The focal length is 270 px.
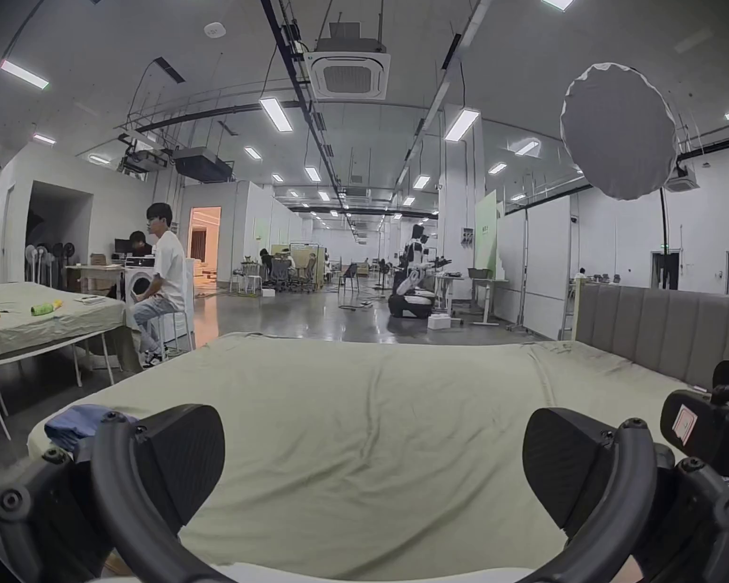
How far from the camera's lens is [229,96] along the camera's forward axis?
5092 millimetres

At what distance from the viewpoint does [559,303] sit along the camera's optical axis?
2613 millimetres

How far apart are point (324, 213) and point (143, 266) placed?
6515mm

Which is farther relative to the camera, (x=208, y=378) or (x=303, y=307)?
(x=303, y=307)

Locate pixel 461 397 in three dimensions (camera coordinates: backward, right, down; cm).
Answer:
(-72.9, 28.4, 32.0)

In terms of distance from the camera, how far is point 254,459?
1.388 feet

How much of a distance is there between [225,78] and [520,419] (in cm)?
768.2

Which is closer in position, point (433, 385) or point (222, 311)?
point (433, 385)

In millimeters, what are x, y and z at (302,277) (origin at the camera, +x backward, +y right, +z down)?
(-7331, -1728, -373)

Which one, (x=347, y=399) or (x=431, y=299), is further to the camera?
(x=431, y=299)

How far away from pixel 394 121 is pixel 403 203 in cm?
268.5

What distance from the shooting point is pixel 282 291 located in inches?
279.84

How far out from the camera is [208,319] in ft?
11.48

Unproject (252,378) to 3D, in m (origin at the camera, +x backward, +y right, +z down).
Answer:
(-0.800, -0.365, 0.285)

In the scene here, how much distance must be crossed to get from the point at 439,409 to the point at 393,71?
658.9 centimetres

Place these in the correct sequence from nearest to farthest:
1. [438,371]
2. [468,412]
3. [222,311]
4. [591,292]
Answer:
[468,412]
[438,371]
[591,292]
[222,311]

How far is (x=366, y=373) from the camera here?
92.0 cm

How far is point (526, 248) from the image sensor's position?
11.178 ft

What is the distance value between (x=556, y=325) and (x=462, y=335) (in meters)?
1.23

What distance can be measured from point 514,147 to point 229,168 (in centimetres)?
892.0

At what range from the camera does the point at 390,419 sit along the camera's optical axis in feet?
2.01

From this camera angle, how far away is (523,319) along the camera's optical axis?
3.45m

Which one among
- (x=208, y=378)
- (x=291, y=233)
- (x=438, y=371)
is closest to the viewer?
(x=208, y=378)
